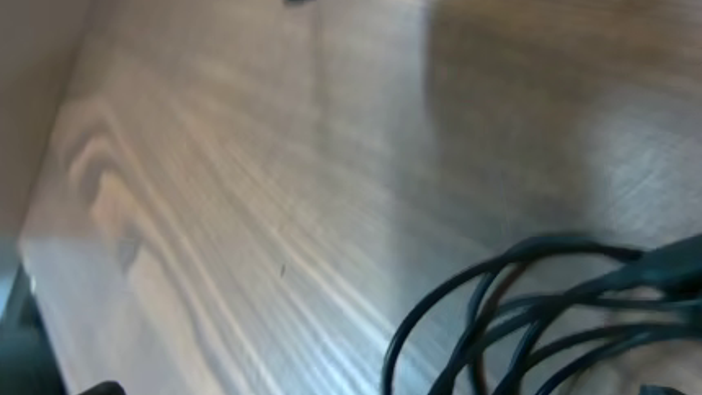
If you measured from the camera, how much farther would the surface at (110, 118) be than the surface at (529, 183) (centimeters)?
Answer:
About 33.9 centimeters further away.
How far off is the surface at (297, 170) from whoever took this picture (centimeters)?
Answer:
I'd estimate 30.5 centimeters.
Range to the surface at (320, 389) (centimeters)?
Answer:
Its depth is about 26.1 centimeters.
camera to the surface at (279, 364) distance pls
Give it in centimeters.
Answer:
Roughly 28.7 centimeters.
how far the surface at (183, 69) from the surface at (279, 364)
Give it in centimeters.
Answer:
Around 26.2 centimeters.
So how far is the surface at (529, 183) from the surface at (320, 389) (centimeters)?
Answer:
It comes to 14.4 centimeters.
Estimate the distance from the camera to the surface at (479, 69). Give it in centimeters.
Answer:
About 22.5 centimeters from the camera.
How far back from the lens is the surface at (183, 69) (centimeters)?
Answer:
Its depth is about 43.7 centimeters.
